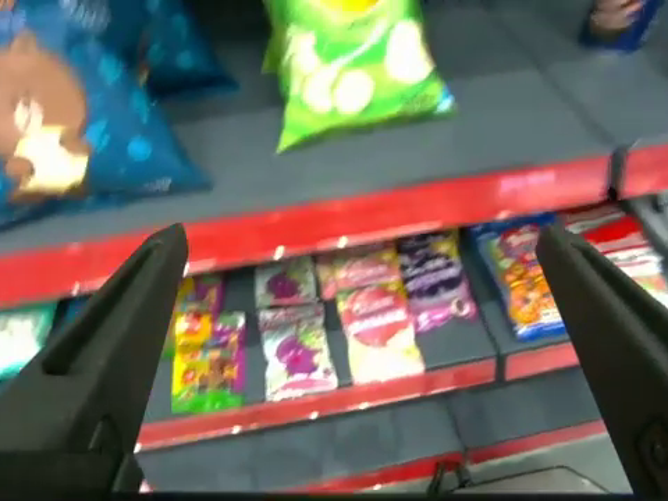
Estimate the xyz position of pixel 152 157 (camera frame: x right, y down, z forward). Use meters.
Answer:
(-0.140, -0.072, 0.357)

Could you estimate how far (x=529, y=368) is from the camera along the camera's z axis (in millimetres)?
761

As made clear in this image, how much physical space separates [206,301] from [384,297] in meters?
0.303

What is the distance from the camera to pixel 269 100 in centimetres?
47.5

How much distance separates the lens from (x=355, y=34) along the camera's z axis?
1.261ft

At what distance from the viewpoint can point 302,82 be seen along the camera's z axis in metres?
0.397

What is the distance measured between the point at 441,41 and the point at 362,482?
862 mm

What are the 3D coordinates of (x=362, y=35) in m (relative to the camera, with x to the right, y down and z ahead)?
(0.024, -0.179, 0.385)

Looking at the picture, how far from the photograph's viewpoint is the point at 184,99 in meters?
0.488

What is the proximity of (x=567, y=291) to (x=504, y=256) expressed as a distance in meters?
0.725

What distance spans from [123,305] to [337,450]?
1009 millimetres

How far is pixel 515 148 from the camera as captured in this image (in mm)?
407

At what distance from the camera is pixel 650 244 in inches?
33.16

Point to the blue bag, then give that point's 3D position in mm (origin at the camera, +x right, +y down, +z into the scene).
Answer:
(39, 113), at (-209, -98, 328)

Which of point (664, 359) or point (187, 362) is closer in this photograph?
point (664, 359)

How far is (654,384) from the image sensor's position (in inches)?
3.14

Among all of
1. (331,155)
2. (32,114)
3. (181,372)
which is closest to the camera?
(32,114)

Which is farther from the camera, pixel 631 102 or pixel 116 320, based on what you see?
pixel 631 102
